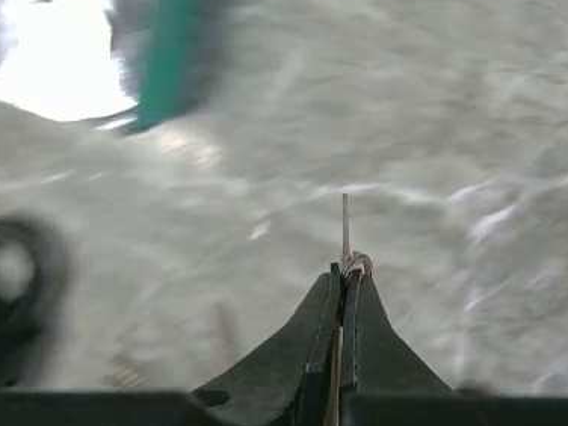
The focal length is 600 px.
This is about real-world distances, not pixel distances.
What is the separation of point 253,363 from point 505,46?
0.522 feet

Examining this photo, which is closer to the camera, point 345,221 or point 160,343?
point 345,221

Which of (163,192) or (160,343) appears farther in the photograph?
(160,343)

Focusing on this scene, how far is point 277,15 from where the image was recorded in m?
0.217

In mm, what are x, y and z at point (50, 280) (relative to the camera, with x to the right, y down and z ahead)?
(-101, 29, 274)

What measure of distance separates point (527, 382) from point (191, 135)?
0.171 meters

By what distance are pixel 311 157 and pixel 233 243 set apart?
0.050 m

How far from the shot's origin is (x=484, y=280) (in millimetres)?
228

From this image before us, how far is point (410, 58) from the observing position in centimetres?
21.0

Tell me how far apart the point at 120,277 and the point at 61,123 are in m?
0.069

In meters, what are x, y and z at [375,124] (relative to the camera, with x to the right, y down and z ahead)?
(0.034, -0.033, 0.220)

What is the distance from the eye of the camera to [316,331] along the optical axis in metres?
0.102

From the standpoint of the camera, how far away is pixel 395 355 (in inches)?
3.55

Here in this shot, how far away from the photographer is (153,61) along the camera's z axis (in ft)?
0.675

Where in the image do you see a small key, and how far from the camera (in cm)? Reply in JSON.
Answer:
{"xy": [346, 230], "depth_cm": 23.6}

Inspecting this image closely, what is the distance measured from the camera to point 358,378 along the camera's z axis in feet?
0.267

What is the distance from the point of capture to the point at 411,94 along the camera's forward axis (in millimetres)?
213
